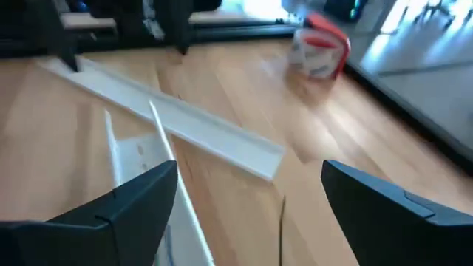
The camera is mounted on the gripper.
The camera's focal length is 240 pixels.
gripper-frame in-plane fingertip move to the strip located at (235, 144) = 1 cm to the left / 6 cm down.
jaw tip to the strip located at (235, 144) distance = 18 cm.
